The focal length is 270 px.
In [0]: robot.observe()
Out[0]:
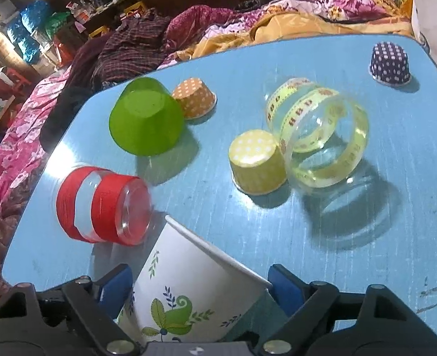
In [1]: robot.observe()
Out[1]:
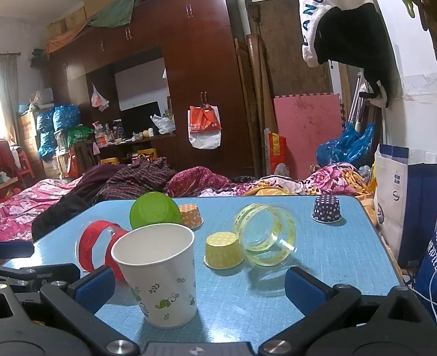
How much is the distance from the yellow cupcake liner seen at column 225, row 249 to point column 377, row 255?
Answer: Approximately 19.1 cm.
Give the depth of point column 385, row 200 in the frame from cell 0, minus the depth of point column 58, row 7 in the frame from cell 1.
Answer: -290.2 cm.
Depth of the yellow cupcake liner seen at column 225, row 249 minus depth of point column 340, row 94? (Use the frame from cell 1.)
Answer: Approximately -252.6 cm.
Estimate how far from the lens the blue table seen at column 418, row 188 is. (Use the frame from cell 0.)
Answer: Approximately 15.9 cm.
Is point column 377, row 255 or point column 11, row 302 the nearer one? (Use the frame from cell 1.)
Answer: Point column 11, row 302.
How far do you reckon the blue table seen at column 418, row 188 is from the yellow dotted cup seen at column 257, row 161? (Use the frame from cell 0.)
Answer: Approximately 12.8 cm.
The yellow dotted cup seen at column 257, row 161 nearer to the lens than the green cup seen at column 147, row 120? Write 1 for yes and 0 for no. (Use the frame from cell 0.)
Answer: 1
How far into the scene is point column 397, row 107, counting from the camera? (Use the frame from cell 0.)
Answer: Approximately 20.6 cm.
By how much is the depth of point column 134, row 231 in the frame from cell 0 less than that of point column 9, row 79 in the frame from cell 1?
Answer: 305.2 cm.
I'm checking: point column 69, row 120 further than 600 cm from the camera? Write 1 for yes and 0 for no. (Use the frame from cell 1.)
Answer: 0
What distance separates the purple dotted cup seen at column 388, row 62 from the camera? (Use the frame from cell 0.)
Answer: Approximately 21.0 cm.
